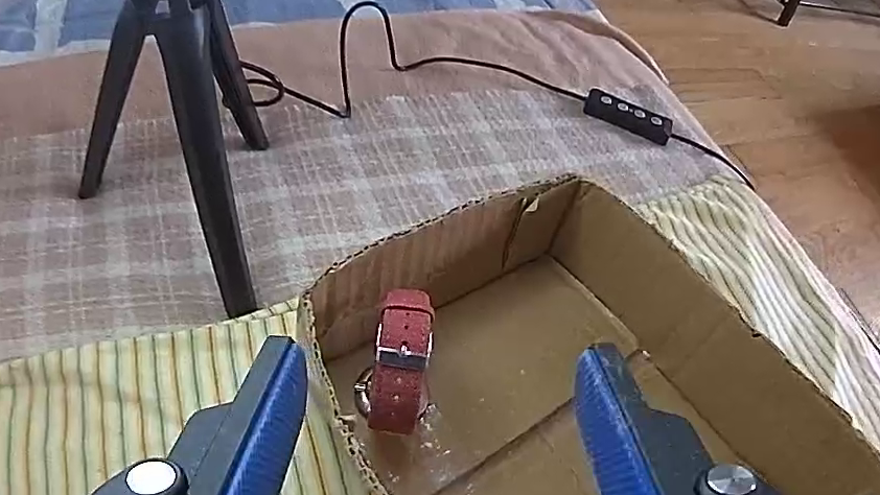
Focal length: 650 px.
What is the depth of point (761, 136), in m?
1.149
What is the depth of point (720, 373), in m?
0.287
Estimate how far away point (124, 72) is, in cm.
28.0
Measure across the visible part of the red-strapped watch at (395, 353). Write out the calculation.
Real size ≈ 5.7 cm
Endpoints: (386, 432), (404, 289)
Size in pixels = √((404 − 386)² + (432 − 289)²) = 144 px
